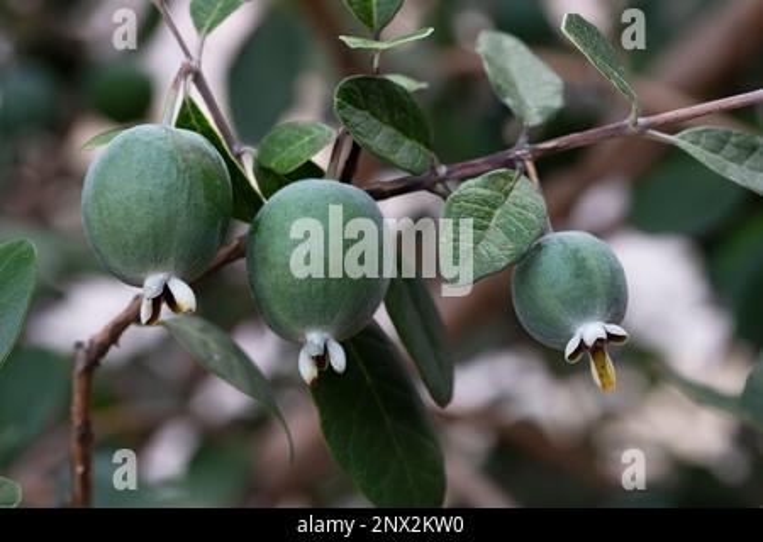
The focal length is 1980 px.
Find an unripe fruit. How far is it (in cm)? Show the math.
Location: (328, 280)
Edge pixels: (311, 180), (316, 378)
Apparent span = √((316 - 311)² + (378 - 180)²) = 198 px
Actual span ≈ 4.6 cm
Distance = focal length × actual span / apparent span = 1980 × 4.6 / 198 = 46.0 cm
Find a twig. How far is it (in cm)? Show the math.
Location: (89, 368)
Edge pixels: (72, 503), (241, 236)
Apparent span = √((241 - 72)² + (503 - 236)²) = 316 px
Actual span ≈ 8.9 cm
Distance = focal length × actual span / apparent span = 1980 × 8.9 / 316 = 55.8 cm
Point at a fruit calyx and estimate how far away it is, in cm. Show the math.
Location: (597, 351)
Edge pixels: (590, 322), (606, 392)
Apparent span = √((606 - 590)² + (392 - 322)²) = 72 px
Actual span ≈ 1.7 cm
Distance = focal length × actual span / apparent span = 1980 × 1.7 / 72 = 46.8 cm
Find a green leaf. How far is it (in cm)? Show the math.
Location: (380, 425)
Edge pixels: (346, 342), (414, 505)
Apparent span = √((414 - 346)² + (505 - 342)²) = 177 px
Actual span ≈ 5.0 cm
Distance = focal length × actual span / apparent span = 1980 × 5.0 / 177 = 55.9 cm
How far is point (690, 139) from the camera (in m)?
0.50
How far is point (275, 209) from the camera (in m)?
0.47
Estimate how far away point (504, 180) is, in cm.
48.8
